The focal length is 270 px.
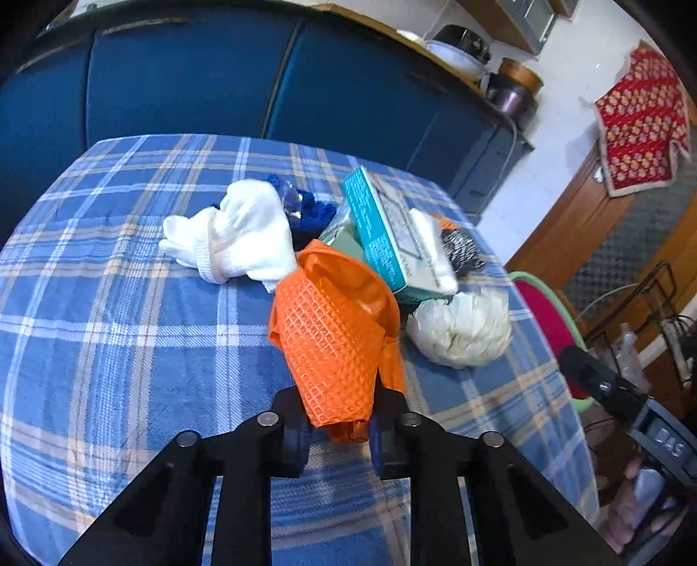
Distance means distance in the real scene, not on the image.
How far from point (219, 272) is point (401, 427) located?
123 mm

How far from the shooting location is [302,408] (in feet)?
0.273

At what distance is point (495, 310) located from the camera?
0.145 meters

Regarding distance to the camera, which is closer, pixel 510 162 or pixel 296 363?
pixel 296 363

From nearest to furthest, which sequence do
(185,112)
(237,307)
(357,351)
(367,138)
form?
(357,351) < (237,307) < (185,112) < (367,138)

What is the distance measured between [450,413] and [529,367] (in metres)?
0.120

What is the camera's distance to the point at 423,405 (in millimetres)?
146

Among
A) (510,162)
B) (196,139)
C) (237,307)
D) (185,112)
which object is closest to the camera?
(237,307)

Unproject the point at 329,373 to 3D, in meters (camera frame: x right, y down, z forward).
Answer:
(-0.004, 0.025, 0.085)

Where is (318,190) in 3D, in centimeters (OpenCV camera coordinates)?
(-2.5, -11.0, 26.4)

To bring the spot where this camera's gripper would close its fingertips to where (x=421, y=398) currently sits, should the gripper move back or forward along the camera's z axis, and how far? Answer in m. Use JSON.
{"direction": "forward", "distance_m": 0.019}

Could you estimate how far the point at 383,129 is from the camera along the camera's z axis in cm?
60.1

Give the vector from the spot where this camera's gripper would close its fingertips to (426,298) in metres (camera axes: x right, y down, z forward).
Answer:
(0.049, -0.034, 0.021)

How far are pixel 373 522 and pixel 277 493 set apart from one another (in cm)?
4.8

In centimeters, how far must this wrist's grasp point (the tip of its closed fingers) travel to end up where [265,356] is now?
4.1

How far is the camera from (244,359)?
0.131 meters

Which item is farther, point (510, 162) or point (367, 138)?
point (510, 162)

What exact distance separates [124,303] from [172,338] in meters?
0.042

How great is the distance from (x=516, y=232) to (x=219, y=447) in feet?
5.004

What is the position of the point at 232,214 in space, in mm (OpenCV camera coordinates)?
(-61, -46, 136)

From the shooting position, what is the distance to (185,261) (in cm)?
14.3

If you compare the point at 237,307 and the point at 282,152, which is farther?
the point at 282,152

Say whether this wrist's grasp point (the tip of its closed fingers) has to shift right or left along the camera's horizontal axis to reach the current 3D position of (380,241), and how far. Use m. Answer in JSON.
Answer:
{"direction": "right", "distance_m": 0.021}

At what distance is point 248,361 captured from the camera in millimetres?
131

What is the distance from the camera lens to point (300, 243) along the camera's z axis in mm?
180

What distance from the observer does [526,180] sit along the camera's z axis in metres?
1.047

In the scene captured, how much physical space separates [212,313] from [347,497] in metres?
0.120
